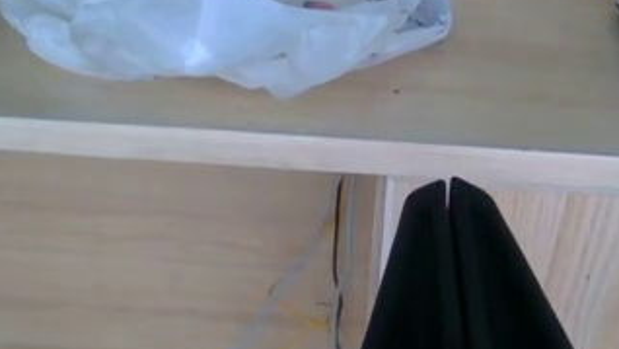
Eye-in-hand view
Of the pair pixel x=168, y=201 and pixel x=590, y=207, the one farther out is pixel x=168, y=201.
Taking depth into account, pixel x=366, y=131 and pixel x=168, y=201 are 69.9 cm apart.
In the depth comparison of pixel x=366, y=131 and pixel x=255, y=285, the closer one is pixel x=366, y=131.
Pixel x=244, y=266 has a depth from the camera of 100.1 cm.
The distance from the camera to pixel x=152, y=119 is 31.1 cm.
Judging by eye, pixel x=329, y=129 is 30.1 cm from the camera.
From pixel x=244, y=266 to pixel x=590, y=207 it is 75.7 cm.
Pixel x=255, y=285 and pixel x=329, y=129 are 75.0 cm apart.
